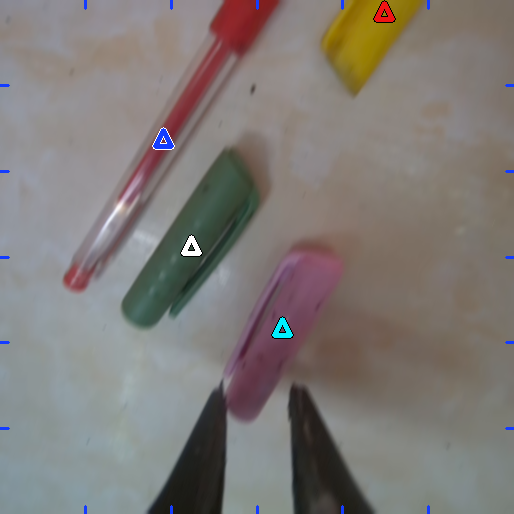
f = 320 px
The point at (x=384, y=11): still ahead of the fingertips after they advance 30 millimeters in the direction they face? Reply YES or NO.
NO

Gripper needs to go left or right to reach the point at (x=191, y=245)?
left

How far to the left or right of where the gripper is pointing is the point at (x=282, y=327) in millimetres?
right 9 millimeters

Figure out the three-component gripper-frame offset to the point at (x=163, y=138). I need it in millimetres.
left 26 millimeters, up 68 millimeters, forward 30 millimeters

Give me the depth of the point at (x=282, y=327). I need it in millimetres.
90 millimeters

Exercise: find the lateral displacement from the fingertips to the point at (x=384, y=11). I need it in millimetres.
right 28 millimeters

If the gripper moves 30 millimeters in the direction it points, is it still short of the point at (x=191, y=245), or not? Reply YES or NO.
NO

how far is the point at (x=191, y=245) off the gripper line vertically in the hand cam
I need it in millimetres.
up 43 millimeters

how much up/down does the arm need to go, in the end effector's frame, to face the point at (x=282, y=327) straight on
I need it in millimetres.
up 22 millimeters

